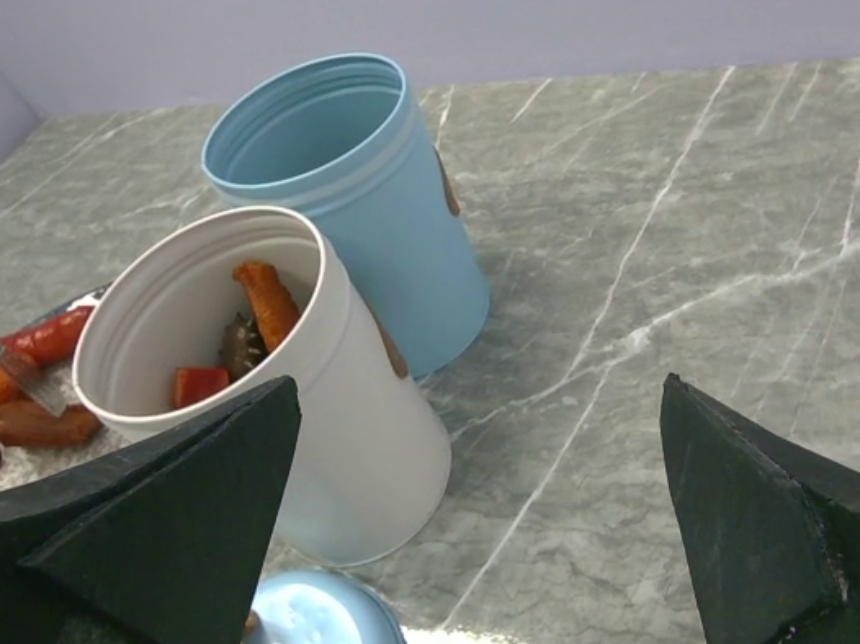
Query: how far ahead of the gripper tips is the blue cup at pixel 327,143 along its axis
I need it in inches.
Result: 9.1
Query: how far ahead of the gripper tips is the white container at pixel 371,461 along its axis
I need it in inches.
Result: 2.0
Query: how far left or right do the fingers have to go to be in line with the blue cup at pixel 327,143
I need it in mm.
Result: 95 left
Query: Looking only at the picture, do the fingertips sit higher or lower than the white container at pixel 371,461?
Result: Higher
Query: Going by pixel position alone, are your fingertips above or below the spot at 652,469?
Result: Above
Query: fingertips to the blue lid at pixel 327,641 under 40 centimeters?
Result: Yes
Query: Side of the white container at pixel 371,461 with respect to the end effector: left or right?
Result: left
